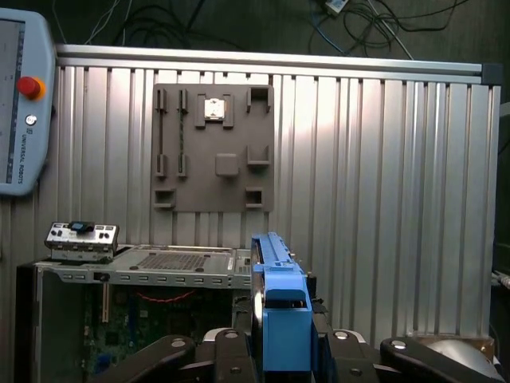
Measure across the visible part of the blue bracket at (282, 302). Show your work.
Actual size: about 2.0 cm
Edges: (264, 304), (309, 300)
Size in pixels = sqrt((309 - 264)^2 + (304 - 300)^2) = 45 px
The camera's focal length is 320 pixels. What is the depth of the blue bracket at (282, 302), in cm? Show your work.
Depth = focal length * actual size / size in pixels = 320 * 2.0 / 45 = 14.2 cm
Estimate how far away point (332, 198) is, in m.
0.552
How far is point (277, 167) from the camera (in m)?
0.549
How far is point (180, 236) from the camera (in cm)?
54.5
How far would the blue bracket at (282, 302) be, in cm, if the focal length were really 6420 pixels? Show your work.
Depth = focal length * actual size / size in pixels = 6420 * 2.0 / 45 = 285.3 cm
